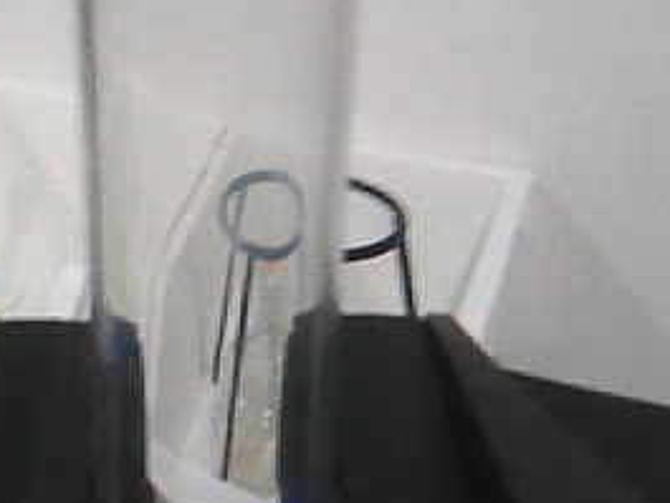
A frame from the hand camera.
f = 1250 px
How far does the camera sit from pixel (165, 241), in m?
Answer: 0.103
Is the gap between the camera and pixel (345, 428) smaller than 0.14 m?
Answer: yes
